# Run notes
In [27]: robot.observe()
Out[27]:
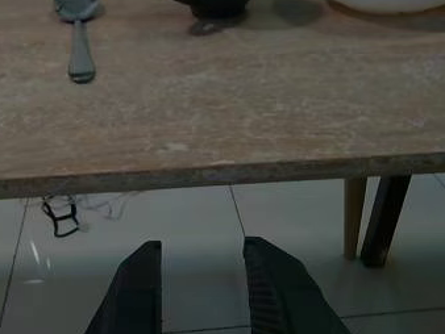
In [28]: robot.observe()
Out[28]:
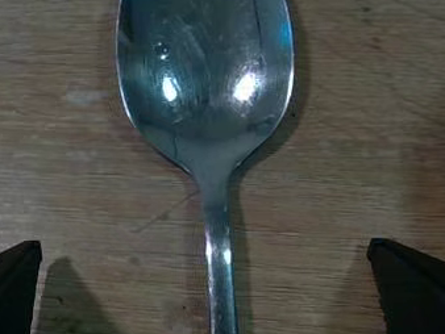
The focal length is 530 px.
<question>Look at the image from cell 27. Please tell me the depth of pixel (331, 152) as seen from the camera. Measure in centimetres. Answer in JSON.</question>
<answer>{"value_cm": 29}</answer>
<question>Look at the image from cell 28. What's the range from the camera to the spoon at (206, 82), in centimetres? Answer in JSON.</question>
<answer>{"value_cm": 11}</answer>
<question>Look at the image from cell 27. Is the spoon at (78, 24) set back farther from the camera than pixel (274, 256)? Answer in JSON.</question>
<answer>{"value": true}</answer>
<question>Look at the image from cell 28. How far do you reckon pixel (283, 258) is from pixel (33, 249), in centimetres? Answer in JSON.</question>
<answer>{"value_cm": 5}</answer>
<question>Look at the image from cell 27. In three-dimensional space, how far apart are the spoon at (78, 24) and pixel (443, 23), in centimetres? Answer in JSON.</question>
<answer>{"value_cm": 30}</answer>
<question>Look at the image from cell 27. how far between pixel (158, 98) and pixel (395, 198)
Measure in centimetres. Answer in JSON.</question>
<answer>{"value_cm": 84}</answer>
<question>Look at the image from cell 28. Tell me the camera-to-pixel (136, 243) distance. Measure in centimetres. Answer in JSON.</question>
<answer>{"value_cm": 11}</answer>
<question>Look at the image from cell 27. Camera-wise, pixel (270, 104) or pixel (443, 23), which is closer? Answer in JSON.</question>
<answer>{"value": "pixel (270, 104)"}</answer>
